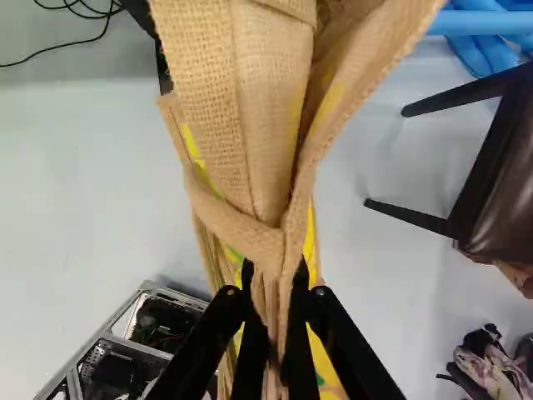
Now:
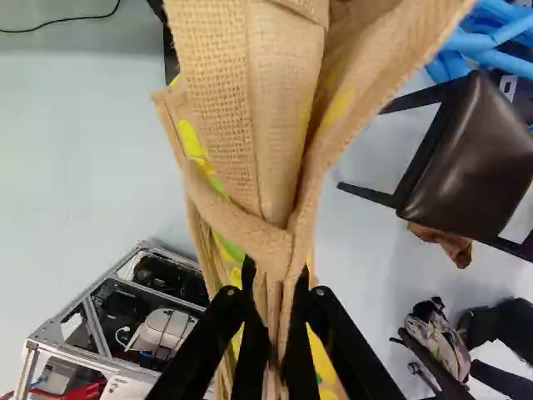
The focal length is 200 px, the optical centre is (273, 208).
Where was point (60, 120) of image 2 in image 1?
[55, 154]
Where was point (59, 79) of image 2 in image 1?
[52, 111]
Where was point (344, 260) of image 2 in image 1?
[378, 288]
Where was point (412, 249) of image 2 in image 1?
[460, 271]
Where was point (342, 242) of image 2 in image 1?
[374, 267]
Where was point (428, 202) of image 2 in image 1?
[501, 229]
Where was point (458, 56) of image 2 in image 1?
[500, 41]
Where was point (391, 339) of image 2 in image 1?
[438, 376]
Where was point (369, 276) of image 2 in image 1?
[409, 305]
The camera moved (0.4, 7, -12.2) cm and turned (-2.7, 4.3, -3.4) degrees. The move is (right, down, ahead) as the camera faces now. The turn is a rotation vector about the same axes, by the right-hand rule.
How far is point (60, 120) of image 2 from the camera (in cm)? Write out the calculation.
Match in image 1: (55, 154)
Lens distortion: too large to triangulate
Depth ≈ 75.0 cm
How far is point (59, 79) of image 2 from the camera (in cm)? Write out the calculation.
Match in image 1: (52, 111)
Lens distortion: too large to triangulate
Depth ≈ 71.6 cm
